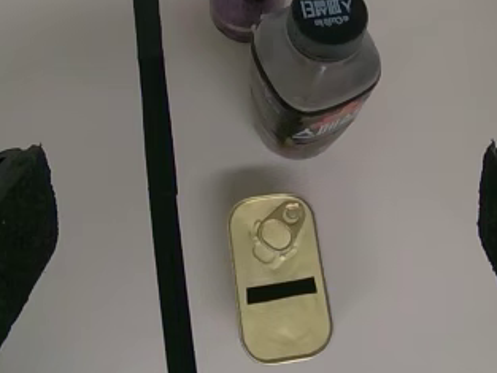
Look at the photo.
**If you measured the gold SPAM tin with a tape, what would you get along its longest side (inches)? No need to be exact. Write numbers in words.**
four inches

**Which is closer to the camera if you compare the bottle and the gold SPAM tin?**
the bottle

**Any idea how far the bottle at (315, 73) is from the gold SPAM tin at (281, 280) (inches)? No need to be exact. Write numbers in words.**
five inches

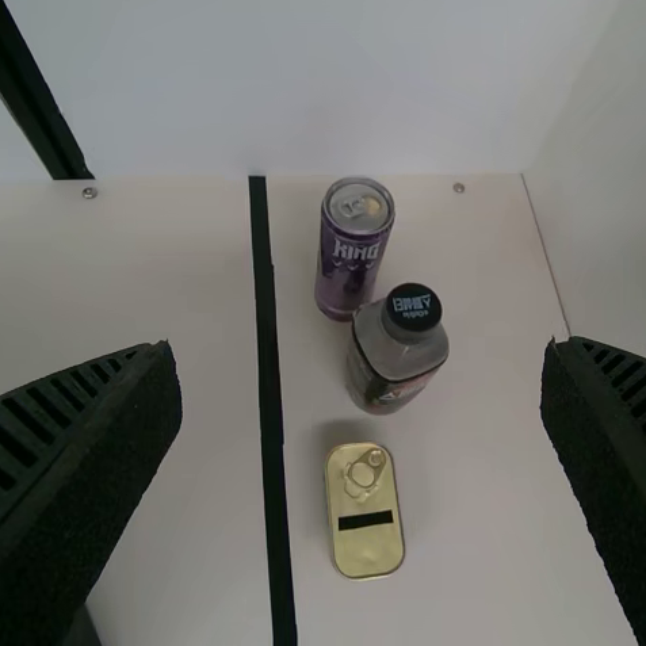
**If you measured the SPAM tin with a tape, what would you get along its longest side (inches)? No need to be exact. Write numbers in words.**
four inches

